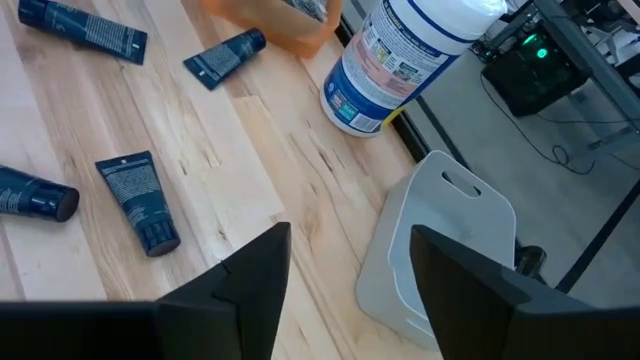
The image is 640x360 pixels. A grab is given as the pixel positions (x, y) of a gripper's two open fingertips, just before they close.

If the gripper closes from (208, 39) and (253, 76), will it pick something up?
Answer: Yes

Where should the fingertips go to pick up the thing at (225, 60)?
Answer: [[213, 42], [248, 73]]

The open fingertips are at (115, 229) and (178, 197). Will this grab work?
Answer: Yes

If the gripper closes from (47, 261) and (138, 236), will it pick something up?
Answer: No

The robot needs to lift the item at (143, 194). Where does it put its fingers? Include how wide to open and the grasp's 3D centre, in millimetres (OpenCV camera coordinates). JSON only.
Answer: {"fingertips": [[107, 216], [175, 189]], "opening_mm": 59, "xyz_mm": [-158, 18, 290]}

